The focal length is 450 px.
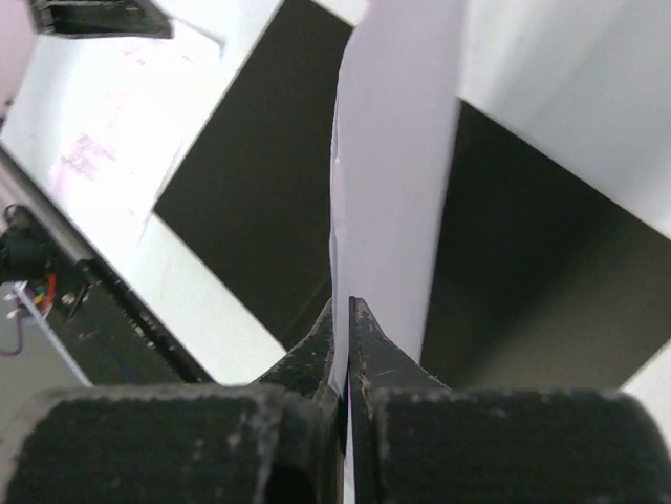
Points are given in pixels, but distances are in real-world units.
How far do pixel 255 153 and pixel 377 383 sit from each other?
458 millimetres

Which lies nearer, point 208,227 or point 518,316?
point 518,316

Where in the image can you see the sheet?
[393, 159]

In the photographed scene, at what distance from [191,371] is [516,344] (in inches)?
14.71

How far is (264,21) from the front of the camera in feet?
1.657

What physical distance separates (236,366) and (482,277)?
0.292 meters

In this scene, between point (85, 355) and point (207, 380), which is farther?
point (85, 355)

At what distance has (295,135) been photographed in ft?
1.586

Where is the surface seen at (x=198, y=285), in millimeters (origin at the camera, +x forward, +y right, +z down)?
(541, -162, 39)

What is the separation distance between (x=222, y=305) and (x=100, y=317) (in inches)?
8.26

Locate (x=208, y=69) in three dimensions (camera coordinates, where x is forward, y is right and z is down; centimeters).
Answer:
(54.1, -15.2, -21.7)

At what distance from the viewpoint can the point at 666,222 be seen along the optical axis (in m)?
0.336

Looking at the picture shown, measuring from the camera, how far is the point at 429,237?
407mm

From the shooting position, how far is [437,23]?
40.7 centimetres

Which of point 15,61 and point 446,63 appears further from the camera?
point 15,61

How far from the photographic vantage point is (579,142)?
0.364m

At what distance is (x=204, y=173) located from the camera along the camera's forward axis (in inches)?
21.12

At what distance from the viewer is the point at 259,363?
0.500 metres
